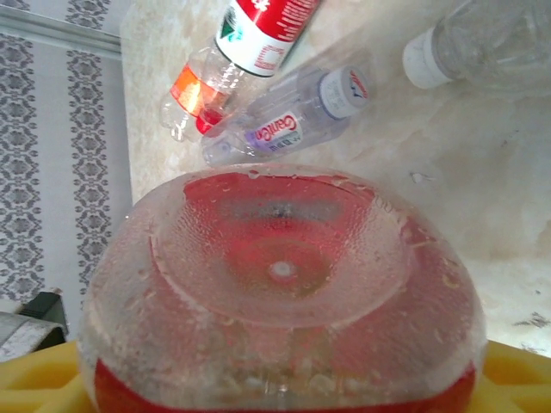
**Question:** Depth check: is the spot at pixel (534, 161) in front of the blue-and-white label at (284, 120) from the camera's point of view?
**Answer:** yes

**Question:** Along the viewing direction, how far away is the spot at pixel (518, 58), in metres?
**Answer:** around 0.174 metres

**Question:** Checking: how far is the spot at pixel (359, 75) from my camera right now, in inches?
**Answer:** around 8.9 inches

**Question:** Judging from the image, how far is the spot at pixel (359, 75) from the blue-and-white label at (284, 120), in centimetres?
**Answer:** around 5.9 centimetres

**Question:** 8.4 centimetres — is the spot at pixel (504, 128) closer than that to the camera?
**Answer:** no

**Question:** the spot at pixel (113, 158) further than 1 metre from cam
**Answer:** no

